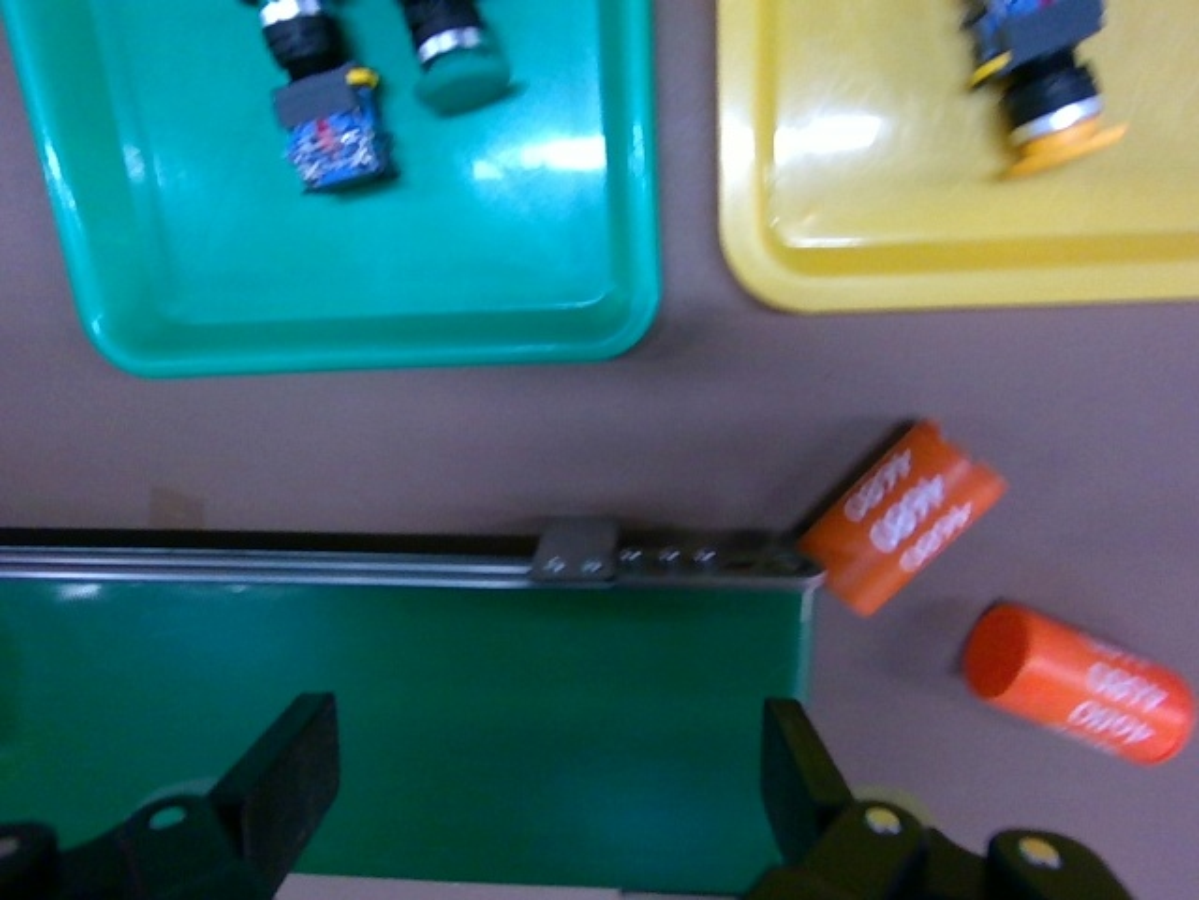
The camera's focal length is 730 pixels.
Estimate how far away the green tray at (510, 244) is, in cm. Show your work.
True size ≈ 25.0 cm
Edge pixels: (49, 188), (654, 188)
Size in pixels = 654 - 49 = 605 px
Distance from the camera = focal length * true size / size in pixels = 730 * 25.0 / 605 = 30.2 cm
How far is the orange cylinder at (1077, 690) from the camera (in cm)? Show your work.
True size ≈ 4.3 cm
Edge pixels: (1060, 729), (1099, 640)
Size in pixels = sqrt((1099 - 1060)^2 + (729 - 640)^2) = 97 px
Distance from the camera = focal length * true size / size in pixels = 730 * 4.3 / 97 = 32.4 cm
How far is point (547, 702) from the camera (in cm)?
29.9
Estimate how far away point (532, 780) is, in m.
0.311
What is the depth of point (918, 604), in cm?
35.2
